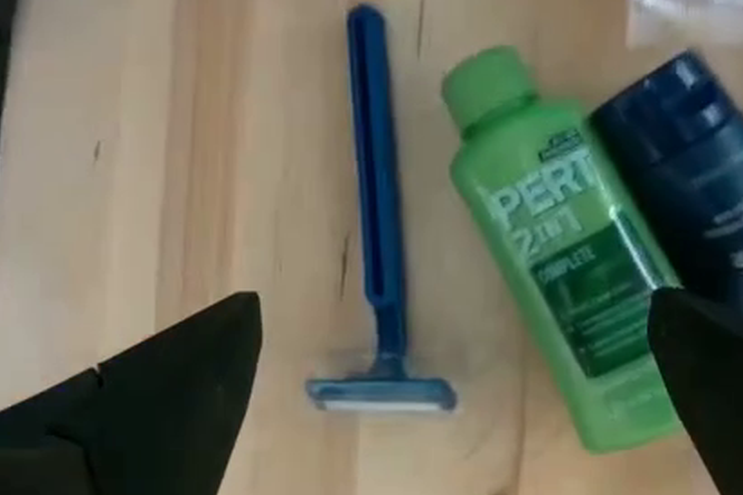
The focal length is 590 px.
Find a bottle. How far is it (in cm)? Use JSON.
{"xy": [583, 262], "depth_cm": 13.0}
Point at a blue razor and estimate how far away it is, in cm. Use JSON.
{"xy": [376, 391], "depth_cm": 14.9}
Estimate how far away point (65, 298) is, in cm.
19.2
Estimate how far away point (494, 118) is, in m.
0.14
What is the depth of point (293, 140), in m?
0.18
